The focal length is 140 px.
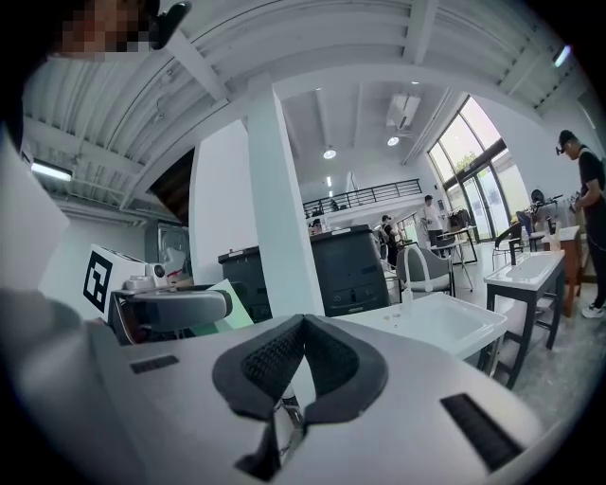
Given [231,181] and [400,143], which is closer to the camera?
[231,181]

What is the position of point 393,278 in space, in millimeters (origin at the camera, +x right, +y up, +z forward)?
(984, -404, 1415)

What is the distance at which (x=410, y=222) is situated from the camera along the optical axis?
6062 millimetres

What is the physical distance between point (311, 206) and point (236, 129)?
4.868 metres

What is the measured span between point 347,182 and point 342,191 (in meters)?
0.489

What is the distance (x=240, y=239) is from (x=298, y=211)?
45.53 inches

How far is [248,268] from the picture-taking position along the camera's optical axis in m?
1.006

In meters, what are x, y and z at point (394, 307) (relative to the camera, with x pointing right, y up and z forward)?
(0.495, -0.358, 0.675)

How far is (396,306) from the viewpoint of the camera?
2.214ft

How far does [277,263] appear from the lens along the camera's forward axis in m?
0.631

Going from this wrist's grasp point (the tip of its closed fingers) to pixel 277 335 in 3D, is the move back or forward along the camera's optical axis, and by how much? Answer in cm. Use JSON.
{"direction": "back", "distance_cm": 3.1}

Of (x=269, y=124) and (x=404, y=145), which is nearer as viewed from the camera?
(x=269, y=124)

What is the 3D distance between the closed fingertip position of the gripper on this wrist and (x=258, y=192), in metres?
0.692

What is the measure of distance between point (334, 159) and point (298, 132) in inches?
80.54

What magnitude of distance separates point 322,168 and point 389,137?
3.149 metres

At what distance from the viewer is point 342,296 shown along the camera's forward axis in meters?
0.942

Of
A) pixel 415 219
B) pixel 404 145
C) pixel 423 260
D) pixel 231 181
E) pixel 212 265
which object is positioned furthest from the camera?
pixel 415 219

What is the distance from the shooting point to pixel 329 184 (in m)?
6.244

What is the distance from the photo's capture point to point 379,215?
591.7cm

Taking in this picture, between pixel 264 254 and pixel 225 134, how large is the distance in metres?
2.088

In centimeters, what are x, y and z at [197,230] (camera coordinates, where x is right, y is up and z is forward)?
(-93.1, 10.4, 106.7)

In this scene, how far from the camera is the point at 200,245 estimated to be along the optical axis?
106.8 cm

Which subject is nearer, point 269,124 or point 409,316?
point 409,316

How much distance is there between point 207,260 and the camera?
43.52 inches

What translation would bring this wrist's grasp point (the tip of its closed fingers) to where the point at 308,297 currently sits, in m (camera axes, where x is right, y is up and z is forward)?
(0.021, -0.186, 0.487)

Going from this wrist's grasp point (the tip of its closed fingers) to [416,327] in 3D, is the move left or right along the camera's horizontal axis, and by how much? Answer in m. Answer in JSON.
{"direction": "right", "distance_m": 0.495}

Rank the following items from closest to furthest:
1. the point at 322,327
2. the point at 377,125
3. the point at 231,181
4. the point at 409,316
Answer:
1. the point at 322,327
2. the point at 409,316
3. the point at 231,181
4. the point at 377,125
